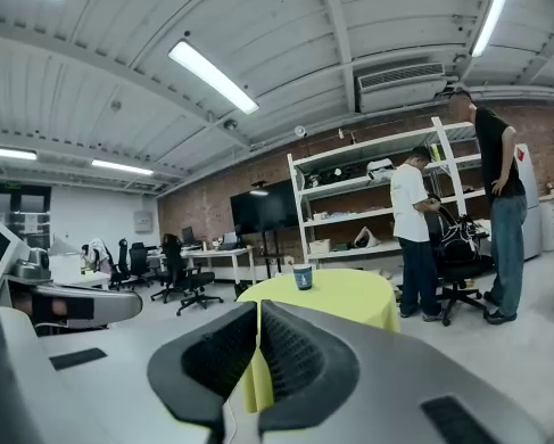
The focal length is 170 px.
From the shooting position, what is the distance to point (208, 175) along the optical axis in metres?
4.12

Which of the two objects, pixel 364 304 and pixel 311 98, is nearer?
pixel 364 304

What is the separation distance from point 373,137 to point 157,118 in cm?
371.6

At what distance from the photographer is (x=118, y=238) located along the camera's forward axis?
394.1 centimetres

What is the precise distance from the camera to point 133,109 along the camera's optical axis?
1.80 m

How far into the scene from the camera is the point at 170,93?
5.767 feet

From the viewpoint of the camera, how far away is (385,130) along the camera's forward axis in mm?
2573

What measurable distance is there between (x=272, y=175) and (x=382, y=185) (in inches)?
79.58

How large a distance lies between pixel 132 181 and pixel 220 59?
156.34 inches

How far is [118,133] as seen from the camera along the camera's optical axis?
213.7 centimetres

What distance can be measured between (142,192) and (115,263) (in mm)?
2336

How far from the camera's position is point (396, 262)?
8.107ft

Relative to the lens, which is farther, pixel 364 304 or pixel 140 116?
pixel 140 116

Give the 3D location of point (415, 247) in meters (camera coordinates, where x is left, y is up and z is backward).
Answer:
(-1.204, -0.226, -1.301)

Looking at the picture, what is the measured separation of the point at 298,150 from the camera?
320.5cm

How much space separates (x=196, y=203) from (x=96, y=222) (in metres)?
3.16

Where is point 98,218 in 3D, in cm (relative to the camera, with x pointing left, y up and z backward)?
(512.9, 6.6, -347.2)

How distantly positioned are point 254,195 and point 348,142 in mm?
1939

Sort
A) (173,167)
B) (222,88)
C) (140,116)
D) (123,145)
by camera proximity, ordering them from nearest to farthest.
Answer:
(222,88), (140,116), (123,145), (173,167)

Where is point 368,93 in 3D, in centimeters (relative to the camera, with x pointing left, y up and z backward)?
(-141.4, 188.6, -209.5)

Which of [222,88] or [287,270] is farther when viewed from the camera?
[287,270]

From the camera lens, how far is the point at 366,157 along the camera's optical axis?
2.62 meters

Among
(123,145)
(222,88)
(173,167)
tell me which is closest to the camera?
(222,88)
